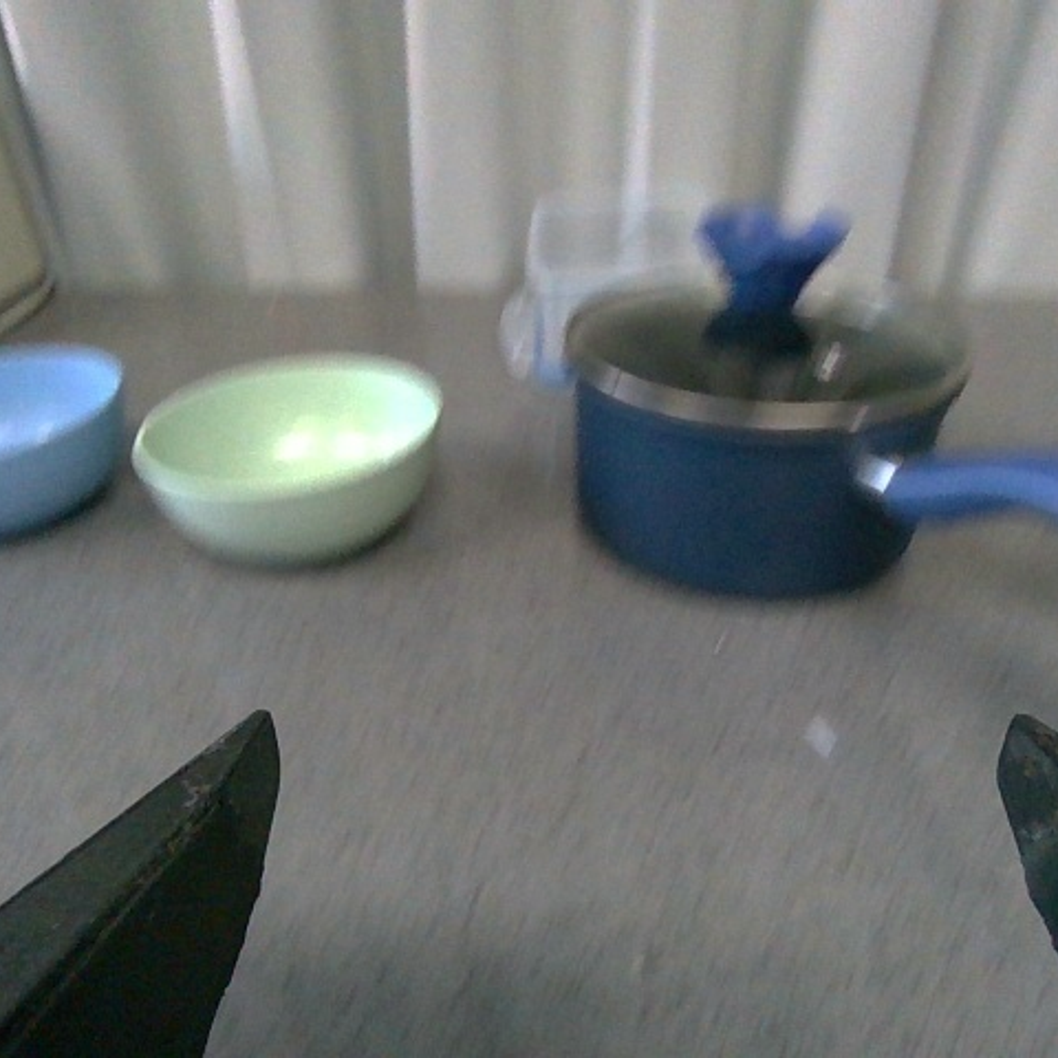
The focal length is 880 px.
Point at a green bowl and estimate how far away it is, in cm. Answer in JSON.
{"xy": [296, 457], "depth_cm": 45.1}
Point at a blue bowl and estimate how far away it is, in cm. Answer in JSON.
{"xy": [7, 457], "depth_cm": 38.9}
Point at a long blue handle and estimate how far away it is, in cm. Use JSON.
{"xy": [1041, 490], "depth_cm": 26.9}
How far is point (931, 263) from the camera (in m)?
0.73
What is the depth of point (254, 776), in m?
0.09
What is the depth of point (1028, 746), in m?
0.10
